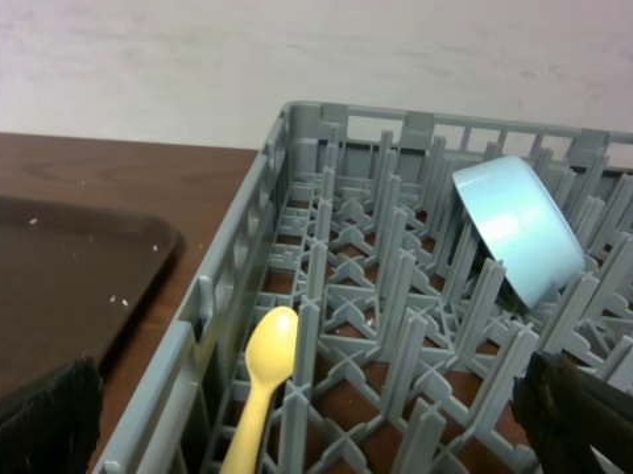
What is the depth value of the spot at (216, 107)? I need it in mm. approximately 572 millimetres
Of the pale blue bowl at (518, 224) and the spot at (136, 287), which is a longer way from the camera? the spot at (136, 287)
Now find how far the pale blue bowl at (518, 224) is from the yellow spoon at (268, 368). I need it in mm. approximately 186 millimetres
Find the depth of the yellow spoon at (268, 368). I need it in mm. approximately 246 millimetres
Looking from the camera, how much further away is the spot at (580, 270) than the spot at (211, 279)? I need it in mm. approximately 79 millimetres
